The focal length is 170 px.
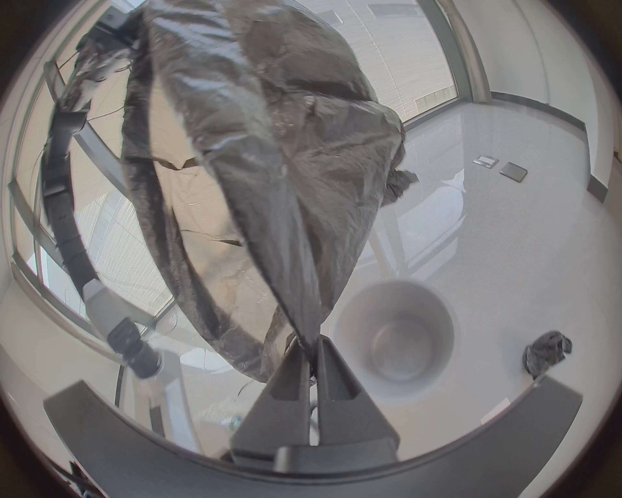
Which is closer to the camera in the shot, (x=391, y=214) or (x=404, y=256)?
(x=404, y=256)

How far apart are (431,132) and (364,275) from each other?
1.272 meters

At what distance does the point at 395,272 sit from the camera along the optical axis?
0.541m

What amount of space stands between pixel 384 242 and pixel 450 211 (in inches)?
12.21

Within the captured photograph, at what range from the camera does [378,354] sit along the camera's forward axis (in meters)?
0.413

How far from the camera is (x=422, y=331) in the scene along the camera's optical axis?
373 millimetres

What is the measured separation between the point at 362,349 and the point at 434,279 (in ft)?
1.035

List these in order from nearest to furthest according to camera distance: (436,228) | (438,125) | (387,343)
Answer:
(387,343), (436,228), (438,125)

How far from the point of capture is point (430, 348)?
339 mm

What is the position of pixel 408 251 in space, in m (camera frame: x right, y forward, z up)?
(0.363, 0.562, -0.009)

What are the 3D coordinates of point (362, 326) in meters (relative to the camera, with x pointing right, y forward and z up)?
(0.126, 0.377, -0.188)

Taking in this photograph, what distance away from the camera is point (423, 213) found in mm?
614

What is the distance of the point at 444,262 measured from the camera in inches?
18.21

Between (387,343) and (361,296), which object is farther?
(387,343)

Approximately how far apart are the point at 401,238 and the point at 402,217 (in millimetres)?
117

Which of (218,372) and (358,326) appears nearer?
(358,326)

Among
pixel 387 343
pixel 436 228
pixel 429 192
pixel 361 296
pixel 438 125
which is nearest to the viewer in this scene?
pixel 361 296

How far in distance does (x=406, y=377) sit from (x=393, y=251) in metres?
0.424

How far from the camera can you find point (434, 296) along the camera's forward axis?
25.0cm

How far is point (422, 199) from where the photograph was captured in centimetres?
65.9

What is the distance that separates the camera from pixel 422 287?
0.267 meters

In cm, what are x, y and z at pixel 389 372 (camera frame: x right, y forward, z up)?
(21.5, 36.4, -33.6)

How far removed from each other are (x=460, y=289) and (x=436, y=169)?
0.678m
